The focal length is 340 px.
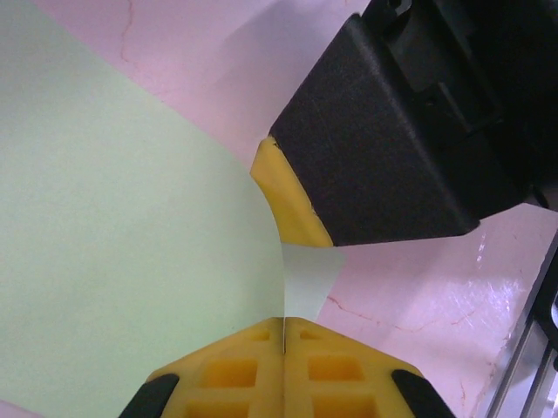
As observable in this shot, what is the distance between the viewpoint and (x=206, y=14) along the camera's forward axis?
13.7 cm

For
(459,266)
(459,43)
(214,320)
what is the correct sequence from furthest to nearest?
(459,266), (214,320), (459,43)

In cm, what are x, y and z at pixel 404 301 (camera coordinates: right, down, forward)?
(6.3, 4.8, 17.4)

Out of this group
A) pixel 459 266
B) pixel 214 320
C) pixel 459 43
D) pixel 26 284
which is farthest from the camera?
pixel 459 266

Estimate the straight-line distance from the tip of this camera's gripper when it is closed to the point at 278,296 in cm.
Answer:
4.8

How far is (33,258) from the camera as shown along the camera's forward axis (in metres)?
0.103

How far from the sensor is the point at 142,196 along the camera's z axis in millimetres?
120

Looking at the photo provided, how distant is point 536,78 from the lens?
0.200ft

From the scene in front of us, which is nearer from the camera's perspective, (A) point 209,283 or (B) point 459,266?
(A) point 209,283

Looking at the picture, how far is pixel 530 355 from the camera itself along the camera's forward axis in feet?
0.733

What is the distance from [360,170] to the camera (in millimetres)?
85

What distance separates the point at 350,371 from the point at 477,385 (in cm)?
17.3

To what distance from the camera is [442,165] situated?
82 mm

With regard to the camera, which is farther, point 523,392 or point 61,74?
point 523,392

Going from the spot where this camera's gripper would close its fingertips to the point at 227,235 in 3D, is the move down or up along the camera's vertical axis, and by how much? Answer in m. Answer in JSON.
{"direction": "up", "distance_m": 0.024}

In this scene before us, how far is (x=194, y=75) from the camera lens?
133 mm

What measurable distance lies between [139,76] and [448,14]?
10.0 centimetres

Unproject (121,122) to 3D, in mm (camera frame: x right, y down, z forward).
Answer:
(-55, -30, 119)

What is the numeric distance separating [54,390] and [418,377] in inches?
4.14

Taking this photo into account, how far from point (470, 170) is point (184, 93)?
0.332 feet

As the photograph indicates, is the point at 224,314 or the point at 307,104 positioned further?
the point at 224,314

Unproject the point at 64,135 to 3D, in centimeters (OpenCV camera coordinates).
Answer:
(-7.0, -2.4, 11.0)

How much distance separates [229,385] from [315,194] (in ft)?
0.163

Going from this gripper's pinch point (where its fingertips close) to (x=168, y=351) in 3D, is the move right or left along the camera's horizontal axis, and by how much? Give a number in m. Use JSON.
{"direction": "left", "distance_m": 0.040}

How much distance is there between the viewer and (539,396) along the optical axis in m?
0.223

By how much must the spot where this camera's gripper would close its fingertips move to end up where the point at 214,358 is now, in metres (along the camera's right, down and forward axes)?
(-0.015, -0.004, -0.023)

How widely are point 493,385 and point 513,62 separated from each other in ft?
0.685
